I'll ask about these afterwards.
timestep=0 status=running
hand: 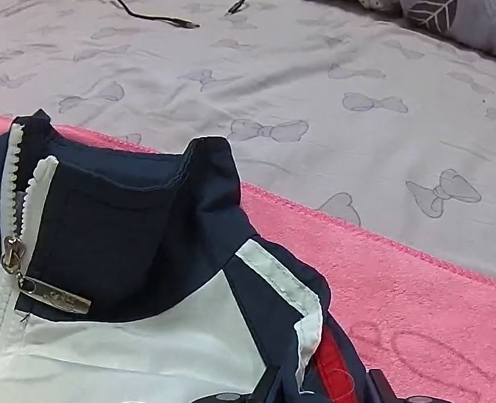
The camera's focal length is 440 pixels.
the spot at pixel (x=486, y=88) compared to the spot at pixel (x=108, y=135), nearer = the spot at pixel (x=108, y=135)
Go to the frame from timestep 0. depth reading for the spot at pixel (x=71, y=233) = 137 mm
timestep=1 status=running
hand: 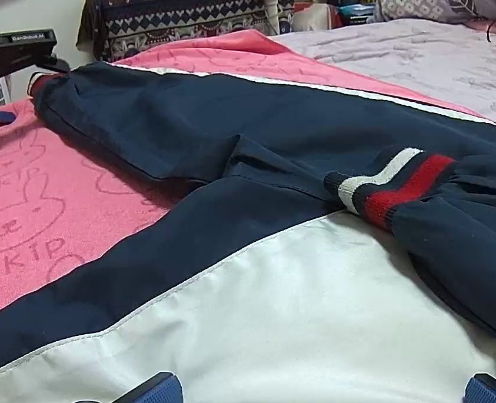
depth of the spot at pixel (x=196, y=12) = 1440 mm
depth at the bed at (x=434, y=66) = 545 mm
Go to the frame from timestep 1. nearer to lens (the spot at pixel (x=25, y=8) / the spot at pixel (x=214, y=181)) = the spot at pixel (x=214, y=181)
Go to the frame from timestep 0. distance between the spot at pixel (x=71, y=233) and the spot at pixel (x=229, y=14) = 465 mm
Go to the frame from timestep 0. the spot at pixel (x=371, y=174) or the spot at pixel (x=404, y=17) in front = the spot at pixel (x=371, y=174)
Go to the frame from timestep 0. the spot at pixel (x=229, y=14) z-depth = 529 mm
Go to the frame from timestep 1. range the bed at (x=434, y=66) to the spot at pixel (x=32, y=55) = 491 mm
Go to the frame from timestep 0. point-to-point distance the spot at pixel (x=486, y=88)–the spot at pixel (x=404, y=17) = 203 mm
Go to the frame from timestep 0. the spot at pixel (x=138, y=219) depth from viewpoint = 139 mm
